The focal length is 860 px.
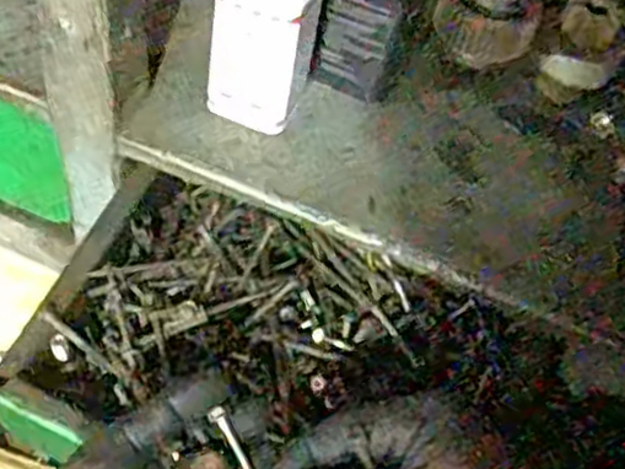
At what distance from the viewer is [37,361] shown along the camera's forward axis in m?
0.465

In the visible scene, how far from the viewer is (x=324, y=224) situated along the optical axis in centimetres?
46.7

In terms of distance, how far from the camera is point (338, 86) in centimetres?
52.0

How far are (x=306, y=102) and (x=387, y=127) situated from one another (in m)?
0.051

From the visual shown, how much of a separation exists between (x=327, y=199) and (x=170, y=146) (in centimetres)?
9.4

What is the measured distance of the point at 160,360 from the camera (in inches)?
18.55

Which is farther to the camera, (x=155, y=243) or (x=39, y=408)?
(x=155, y=243)

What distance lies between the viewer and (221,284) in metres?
0.499

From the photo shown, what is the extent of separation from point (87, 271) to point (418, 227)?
0.617 ft

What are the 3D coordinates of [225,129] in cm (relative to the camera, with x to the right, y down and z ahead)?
(-5.1, -6.1, 49.7)

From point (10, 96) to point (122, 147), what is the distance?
79mm

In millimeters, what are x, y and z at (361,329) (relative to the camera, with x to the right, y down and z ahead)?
(27, 53, 487)

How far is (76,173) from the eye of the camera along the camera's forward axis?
526 millimetres

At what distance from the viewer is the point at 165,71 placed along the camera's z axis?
1.701 ft

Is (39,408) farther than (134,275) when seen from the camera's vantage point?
No

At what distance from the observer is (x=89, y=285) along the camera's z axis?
0.481m

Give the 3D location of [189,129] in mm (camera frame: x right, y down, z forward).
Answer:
(-71, -61, 492)

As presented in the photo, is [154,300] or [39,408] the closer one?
[39,408]

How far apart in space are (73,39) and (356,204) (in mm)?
176

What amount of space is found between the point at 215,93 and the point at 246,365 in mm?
154

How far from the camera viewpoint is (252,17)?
440 mm
